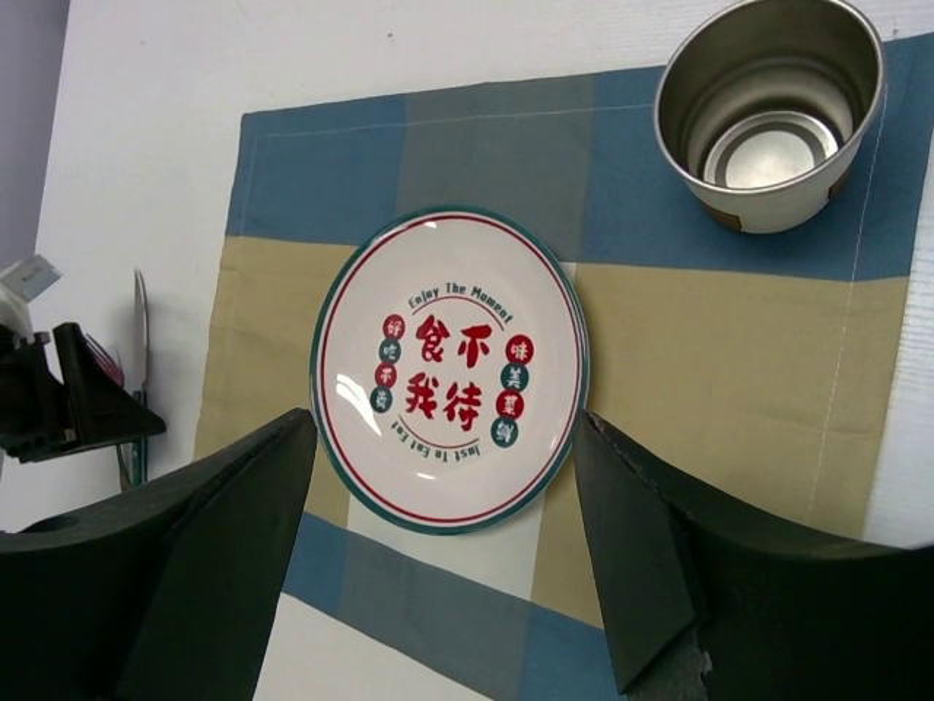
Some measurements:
1. my fingertips and the cylindrical brushed-metal cup, less than 18 cm apart? Answer in JSON.
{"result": false}
2. Find the left/right offset of the placemat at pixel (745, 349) relative to the tips of the gripper. In cm, please. Answer in JSON. Count right as positive.
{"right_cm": 14.4}
3. What is the distance that the fingertips are from the plate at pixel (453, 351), in cm? Answer in JSON.
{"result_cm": 21.5}
